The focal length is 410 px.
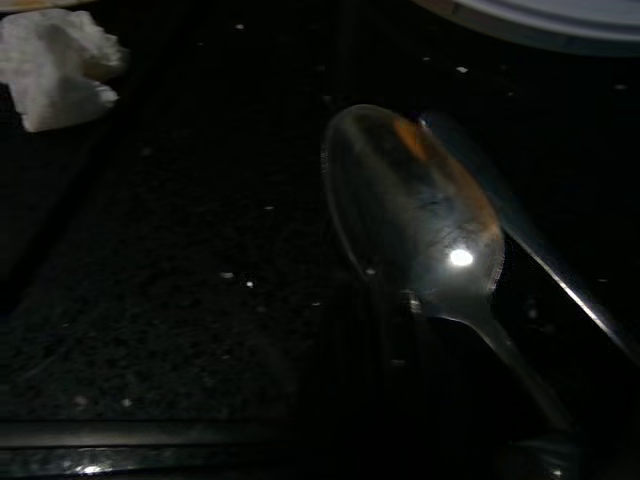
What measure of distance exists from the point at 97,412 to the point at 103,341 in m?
0.025

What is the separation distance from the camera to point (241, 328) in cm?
11.2

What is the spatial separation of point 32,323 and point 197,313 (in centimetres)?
4.8

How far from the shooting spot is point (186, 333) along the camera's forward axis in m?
0.117

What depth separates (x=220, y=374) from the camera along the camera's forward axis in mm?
105

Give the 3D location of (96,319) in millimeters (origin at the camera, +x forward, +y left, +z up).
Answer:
(122, 69, -24)

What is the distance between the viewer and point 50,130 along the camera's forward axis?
6.15 inches

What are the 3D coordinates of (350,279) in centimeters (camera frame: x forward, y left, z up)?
(10.2, -0.6, -1.0)

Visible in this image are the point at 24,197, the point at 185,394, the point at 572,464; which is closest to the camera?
the point at 572,464

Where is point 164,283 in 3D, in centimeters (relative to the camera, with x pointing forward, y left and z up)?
(12.9, 5.1, -1.4)

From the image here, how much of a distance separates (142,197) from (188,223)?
0.069 feet

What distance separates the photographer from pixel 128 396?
0.102 m

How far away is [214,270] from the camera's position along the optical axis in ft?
0.433

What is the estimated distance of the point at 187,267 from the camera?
133 mm

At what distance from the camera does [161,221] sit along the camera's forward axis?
141mm

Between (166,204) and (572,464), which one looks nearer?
(572,464)

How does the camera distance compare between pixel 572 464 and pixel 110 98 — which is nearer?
pixel 572 464

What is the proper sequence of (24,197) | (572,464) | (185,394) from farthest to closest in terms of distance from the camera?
(24,197)
(185,394)
(572,464)

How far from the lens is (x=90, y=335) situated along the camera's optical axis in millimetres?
120

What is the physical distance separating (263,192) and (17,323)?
0.086 meters

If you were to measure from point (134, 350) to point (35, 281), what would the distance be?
41 millimetres

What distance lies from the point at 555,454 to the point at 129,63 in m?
0.200
